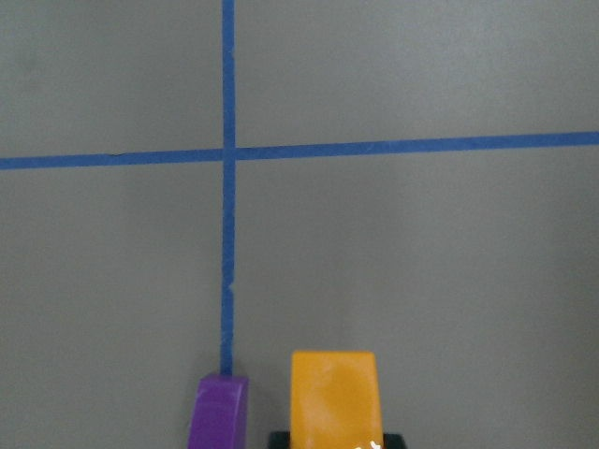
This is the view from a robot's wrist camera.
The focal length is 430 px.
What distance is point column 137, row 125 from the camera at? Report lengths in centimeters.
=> roughly 35 centimeters
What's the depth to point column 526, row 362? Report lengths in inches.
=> roughly 12 inches
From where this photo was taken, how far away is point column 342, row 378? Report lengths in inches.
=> roughly 6 inches
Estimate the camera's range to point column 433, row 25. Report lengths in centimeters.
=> roughly 33 centimeters
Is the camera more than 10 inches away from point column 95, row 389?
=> yes
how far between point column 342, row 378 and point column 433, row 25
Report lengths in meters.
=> roughly 0.28 meters
